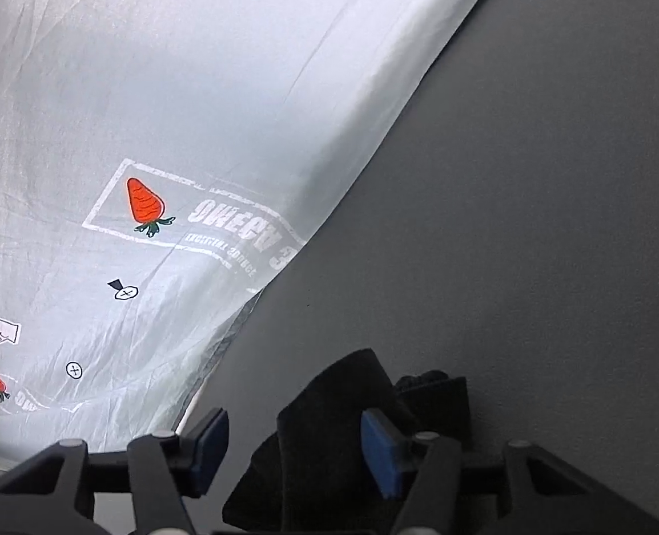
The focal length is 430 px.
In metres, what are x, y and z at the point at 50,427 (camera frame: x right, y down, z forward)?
(-0.507, 0.282, 0.616)

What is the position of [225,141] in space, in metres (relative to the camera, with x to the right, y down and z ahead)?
(-0.077, -0.098, 0.311)

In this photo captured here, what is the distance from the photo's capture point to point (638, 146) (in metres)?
0.155

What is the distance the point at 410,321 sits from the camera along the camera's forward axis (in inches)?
10.26

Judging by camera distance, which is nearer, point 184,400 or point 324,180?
point 324,180

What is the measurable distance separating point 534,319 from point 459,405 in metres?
0.054

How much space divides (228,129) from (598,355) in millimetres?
278

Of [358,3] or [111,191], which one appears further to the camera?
[111,191]

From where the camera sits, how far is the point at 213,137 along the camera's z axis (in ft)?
0.996

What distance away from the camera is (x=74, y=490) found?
60 mm

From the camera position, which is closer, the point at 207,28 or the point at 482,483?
the point at 482,483

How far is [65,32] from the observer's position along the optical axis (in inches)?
8.10

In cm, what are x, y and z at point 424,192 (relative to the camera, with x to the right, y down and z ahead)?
(6.5, -5.2, 28.5)

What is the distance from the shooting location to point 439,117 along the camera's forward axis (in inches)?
11.43

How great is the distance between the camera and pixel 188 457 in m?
0.087

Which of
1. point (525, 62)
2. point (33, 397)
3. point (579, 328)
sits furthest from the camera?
point (33, 397)

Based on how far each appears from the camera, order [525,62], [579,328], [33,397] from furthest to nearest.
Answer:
1. [33,397]
2. [525,62]
3. [579,328]

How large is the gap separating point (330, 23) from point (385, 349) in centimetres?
22.5

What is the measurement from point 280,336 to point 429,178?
0.708 ft

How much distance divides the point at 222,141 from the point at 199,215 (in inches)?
3.17

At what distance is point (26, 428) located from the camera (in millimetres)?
606

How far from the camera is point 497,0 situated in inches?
10.23

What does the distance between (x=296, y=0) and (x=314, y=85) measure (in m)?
0.071
